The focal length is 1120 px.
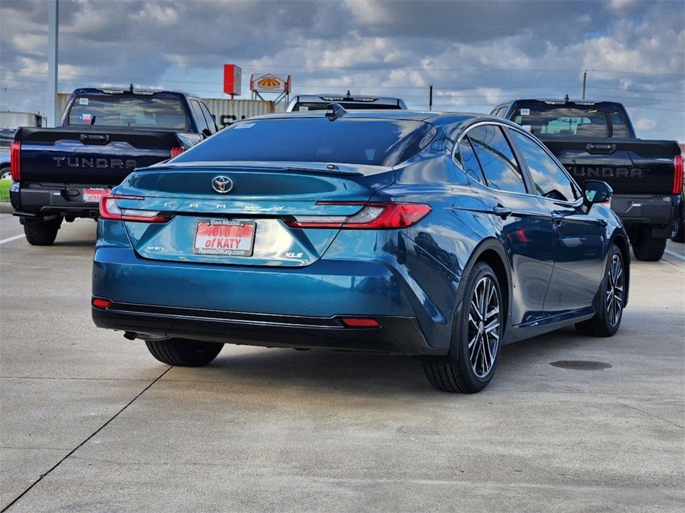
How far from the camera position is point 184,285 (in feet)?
18.2

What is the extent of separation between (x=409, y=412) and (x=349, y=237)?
3.23 feet

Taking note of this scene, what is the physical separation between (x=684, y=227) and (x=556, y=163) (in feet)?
34.1

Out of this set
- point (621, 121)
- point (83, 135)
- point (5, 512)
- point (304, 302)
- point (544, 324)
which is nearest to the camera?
point (5, 512)

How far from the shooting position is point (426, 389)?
6.23 meters

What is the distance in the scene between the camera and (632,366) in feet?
23.6

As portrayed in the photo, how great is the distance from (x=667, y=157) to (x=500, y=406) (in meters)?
8.43

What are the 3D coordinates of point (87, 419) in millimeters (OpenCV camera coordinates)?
(-1216, 776, 5348)

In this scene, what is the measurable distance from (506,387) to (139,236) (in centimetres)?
223

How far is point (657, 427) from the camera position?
546 centimetres

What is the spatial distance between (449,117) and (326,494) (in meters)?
2.92

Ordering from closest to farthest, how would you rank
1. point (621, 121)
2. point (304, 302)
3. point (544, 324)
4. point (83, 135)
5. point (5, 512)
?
point (5, 512)
point (304, 302)
point (544, 324)
point (83, 135)
point (621, 121)

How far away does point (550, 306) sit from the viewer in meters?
7.23

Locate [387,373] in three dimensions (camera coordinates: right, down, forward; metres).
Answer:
(0.27, 0.69, 6.66)

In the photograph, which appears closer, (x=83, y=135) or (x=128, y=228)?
(x=128, y=228)

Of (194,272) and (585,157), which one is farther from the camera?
(585,157)

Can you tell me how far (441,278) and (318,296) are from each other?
2.20 feet

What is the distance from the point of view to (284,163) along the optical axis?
570 cm

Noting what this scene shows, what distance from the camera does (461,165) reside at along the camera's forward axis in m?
6.20

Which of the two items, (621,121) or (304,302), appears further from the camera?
(621,121)

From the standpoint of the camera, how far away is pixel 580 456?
4.85 meters

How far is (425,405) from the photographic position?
19.1ft

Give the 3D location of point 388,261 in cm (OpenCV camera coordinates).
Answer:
(22, 2, 531)
